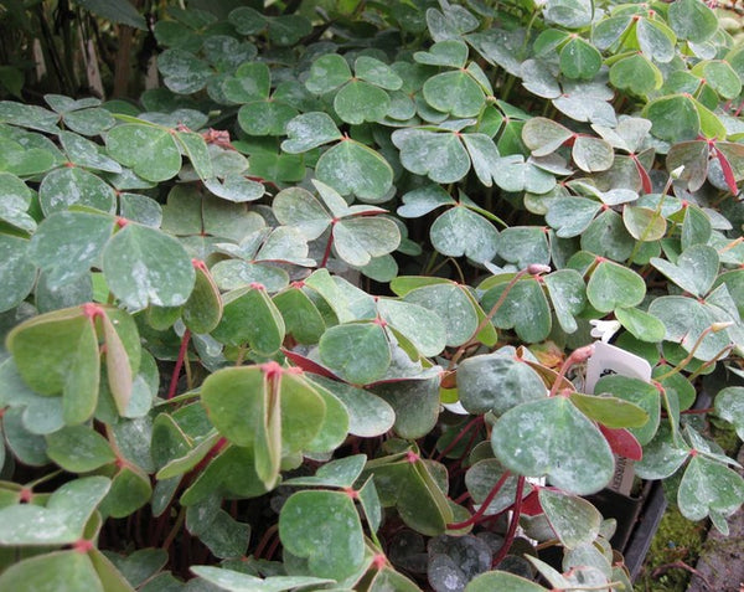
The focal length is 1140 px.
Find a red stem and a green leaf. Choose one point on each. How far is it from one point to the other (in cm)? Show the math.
Red stem: at (511, 524), depth ~ 62.2 cm
Green leaf: at (553, 446), depth ~ 55.4 cm
Offset in the image plane ~ 5.3 cm
Depth offset = 62.2 - 55.4 = 6.8 cm
Straight-line distance = sqrt(offset in the image plane**2 + depth offset**2) = sqrt(5.3**2 + 6.8**2) = 8.6 cm
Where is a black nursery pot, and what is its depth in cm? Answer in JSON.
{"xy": [633, 521], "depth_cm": 75.6}
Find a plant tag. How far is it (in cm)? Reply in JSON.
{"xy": [623, 367], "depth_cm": 68.3}
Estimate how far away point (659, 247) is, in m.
0.817
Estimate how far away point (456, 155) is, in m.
0.827
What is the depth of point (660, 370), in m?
0.749
